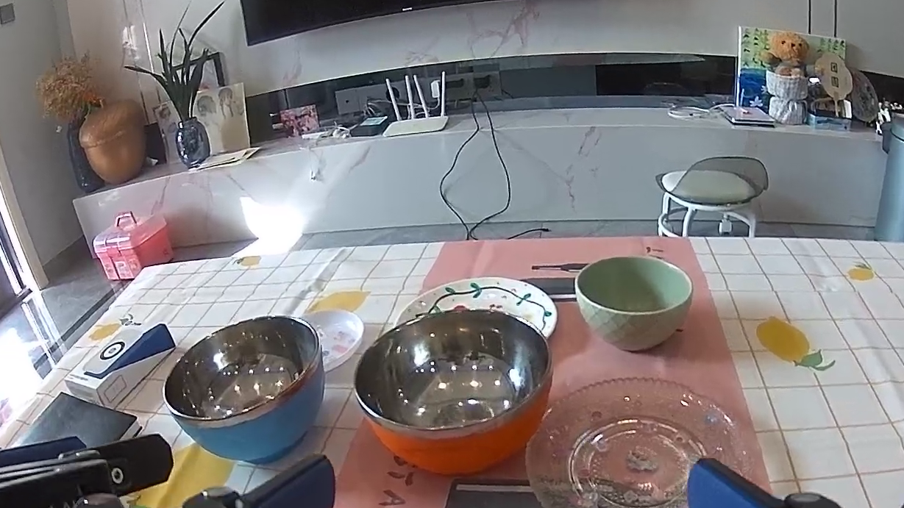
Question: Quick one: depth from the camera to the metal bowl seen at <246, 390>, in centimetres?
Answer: 37.8 cm

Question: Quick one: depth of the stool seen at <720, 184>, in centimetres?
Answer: 122.5 cm

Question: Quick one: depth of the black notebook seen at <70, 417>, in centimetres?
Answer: 37.6 cm

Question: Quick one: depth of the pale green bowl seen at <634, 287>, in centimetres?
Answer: 46.9 cm

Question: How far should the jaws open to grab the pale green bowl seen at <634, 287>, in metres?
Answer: 0.086 m

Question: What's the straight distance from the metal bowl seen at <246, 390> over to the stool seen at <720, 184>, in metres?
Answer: 1.164 m

